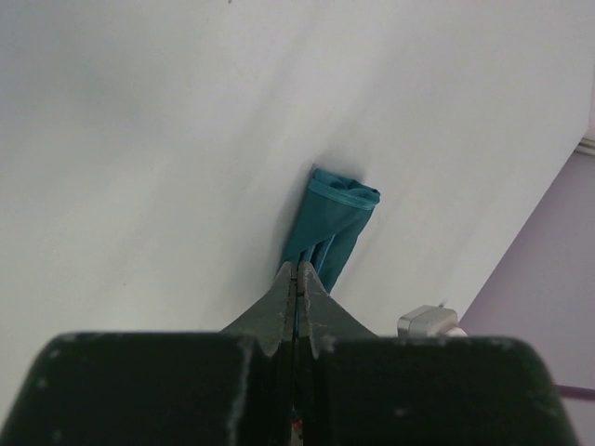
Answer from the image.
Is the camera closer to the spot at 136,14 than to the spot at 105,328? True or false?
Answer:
true
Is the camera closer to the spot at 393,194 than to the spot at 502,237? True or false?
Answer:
true
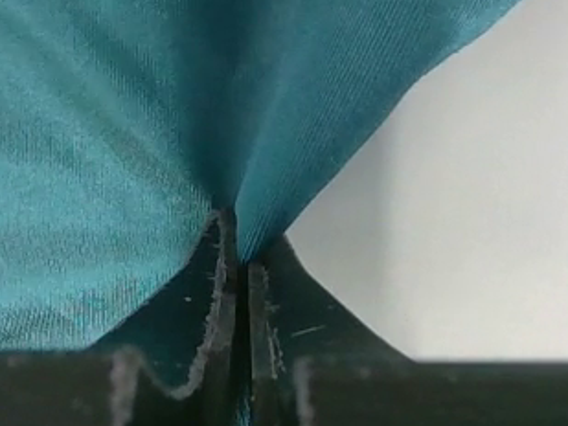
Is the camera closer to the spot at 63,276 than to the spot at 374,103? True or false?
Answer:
false
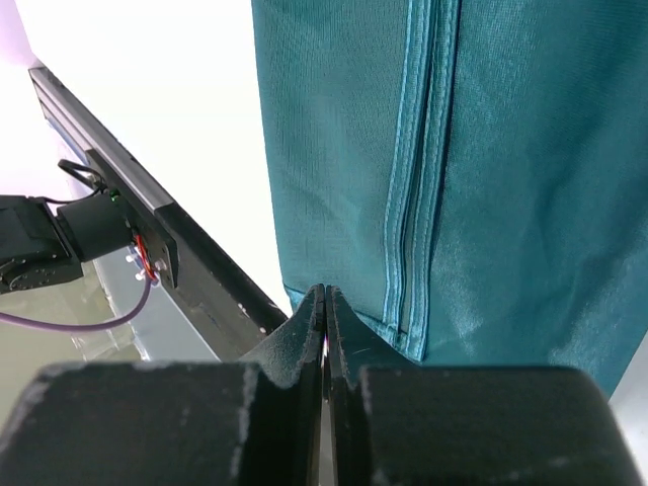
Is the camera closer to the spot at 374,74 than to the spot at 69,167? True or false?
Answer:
true
